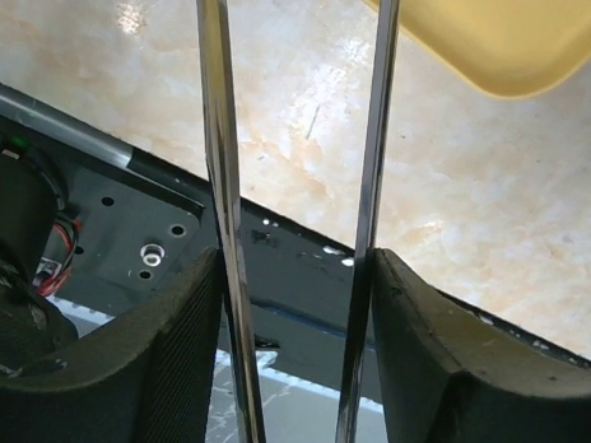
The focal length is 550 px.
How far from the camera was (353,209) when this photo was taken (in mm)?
319

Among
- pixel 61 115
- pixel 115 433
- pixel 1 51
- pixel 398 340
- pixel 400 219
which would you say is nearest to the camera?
pixel 115 433

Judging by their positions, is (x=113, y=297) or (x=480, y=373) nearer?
(x=480, y=373)

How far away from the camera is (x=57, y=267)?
0.312 metres

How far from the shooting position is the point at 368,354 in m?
0.404

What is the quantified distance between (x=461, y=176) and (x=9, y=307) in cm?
23.2

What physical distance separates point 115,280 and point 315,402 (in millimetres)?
199

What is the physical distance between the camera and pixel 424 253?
34.9cm

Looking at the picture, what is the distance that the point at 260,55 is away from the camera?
0.818 ft

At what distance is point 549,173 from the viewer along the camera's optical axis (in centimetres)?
31.4

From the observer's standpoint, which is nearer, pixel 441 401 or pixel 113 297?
pixel 441 401

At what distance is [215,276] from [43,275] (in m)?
0.217

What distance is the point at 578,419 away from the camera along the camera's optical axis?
4.6 cm

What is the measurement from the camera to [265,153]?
0.287m

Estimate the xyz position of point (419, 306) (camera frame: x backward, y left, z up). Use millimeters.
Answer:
(-103, -23, -16)

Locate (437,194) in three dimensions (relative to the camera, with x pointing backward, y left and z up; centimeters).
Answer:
(-31.6, -8.2, 1.6)

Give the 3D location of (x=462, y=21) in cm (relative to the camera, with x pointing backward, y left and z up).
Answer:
(-24.4, -7.6, 9.1)

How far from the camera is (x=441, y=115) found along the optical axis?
11.02 inches

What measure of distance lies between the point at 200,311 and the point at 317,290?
248 mm

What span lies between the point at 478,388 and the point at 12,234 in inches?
8.70

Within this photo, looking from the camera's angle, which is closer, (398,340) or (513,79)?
(398,340)

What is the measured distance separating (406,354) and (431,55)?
0.188 m

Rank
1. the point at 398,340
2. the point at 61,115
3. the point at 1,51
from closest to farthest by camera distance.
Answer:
the point at 398,340
the point at 1,51
the point at 61,115
